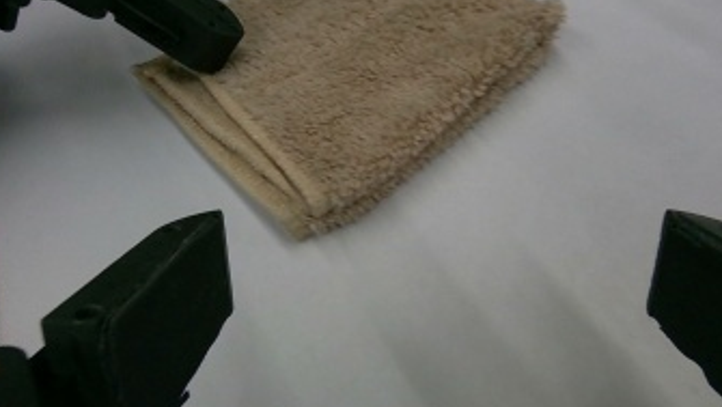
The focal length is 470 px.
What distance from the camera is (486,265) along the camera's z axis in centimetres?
14.2

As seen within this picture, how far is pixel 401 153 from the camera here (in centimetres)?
15.5

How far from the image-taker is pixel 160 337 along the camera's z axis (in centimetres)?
7.1

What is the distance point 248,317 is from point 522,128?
11.5 centimetres

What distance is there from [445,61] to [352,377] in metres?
0.113

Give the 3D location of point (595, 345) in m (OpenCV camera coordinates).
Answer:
(0.064, 0.039, 0.123)

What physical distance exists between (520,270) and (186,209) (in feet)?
0.401

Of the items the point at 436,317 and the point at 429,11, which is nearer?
the point at 436,317

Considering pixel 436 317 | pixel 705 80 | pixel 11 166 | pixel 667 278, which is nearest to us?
pixel 667 278

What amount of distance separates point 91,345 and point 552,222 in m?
0.127

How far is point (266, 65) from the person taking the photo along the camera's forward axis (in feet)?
0.634

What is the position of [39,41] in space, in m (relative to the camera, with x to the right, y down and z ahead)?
(-0.177, -0.089, 0.270)

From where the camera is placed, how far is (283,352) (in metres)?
0.142

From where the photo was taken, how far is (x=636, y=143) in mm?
153

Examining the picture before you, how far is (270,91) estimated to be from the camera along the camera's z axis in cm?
18.4

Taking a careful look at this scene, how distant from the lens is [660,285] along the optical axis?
86 millimetres

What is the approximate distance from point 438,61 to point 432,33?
0.016m

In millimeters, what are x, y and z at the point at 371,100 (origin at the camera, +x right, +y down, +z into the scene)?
(4, -37, 169)

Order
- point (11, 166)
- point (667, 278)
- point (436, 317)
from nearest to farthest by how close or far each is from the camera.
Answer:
point (667, 278)
point (436, 317)
point (11, 166)

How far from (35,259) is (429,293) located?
0.487 ft

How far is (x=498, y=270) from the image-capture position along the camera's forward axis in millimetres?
140

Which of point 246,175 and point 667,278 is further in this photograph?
point 246,175

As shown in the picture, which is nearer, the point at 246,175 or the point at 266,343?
the point at 266,343
